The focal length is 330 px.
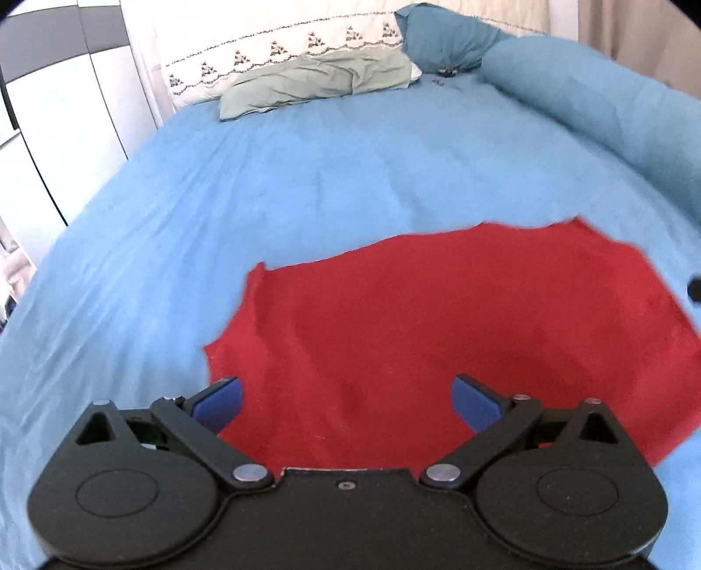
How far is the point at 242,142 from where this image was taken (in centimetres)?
60.3

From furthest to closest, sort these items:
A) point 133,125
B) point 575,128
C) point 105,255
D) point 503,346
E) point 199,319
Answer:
point 133,125 → point 575,128 → point 105,255 → point 199,319 → point 503,346

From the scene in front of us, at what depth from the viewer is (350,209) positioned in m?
0.354

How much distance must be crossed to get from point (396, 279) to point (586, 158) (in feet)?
1.535

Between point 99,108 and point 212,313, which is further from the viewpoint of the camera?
point 99,108

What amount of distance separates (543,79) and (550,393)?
781 mm

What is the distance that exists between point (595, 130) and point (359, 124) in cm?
50.6

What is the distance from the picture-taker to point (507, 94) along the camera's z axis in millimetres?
729

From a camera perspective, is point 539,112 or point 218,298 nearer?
point 218,298

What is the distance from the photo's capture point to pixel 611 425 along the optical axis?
0.217 ft

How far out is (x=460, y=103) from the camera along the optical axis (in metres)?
0.649

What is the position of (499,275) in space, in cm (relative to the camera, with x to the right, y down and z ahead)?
(12.9, -2.5, 25.4)

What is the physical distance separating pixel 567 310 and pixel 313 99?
90.4 centimetres

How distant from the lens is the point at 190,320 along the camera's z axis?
0.270 m

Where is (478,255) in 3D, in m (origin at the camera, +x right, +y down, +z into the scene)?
(0.118, -0.044, 0.273)

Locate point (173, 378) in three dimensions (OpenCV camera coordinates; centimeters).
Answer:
(-13.7, 5.8, 22.9)

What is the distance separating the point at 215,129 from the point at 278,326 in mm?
771

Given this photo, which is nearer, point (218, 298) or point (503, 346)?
point (503, 346)

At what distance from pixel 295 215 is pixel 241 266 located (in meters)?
0.093

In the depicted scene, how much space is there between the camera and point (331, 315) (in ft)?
0.814

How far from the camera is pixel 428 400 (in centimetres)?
19.2

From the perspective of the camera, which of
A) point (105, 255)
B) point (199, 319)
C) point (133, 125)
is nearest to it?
point (199, 319)

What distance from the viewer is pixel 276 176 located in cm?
44.6
